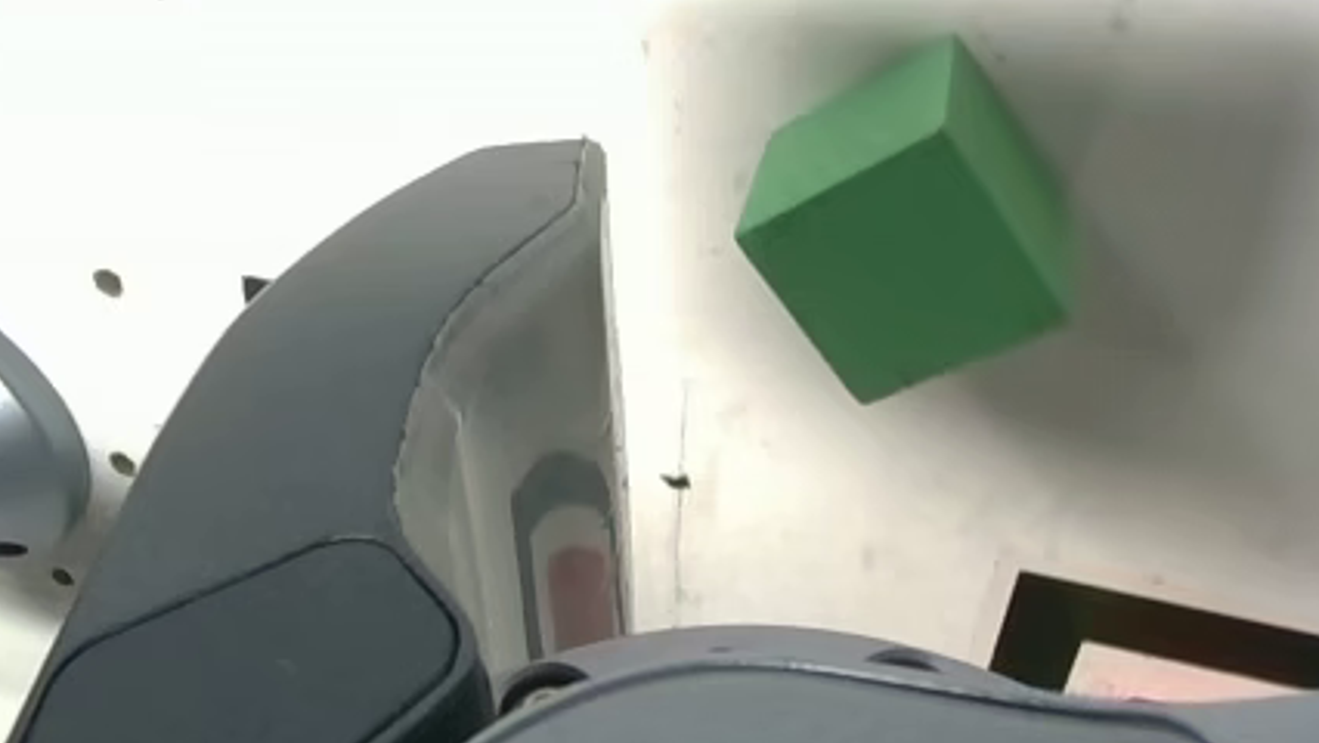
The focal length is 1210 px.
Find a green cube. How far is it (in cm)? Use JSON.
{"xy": [902, 224], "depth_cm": 19.1}
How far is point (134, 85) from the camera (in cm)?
27.2
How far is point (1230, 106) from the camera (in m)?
0.21
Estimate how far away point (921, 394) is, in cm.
25.6
